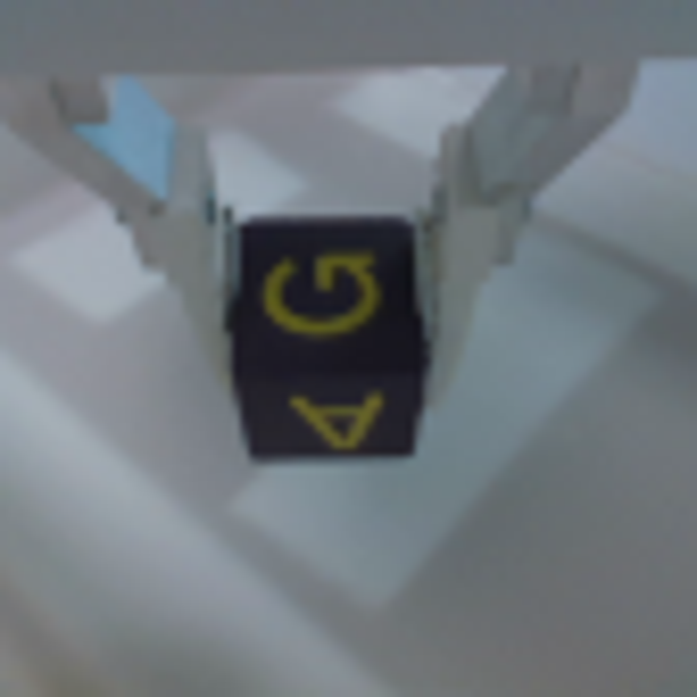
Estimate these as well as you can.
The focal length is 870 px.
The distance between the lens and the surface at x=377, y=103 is 34 centimetres.
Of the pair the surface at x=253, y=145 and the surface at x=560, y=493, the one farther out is the surface at x=253, y=145.
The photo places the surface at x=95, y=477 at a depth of 23 centimetres.
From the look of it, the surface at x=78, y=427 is 24 centimetres from the camera.
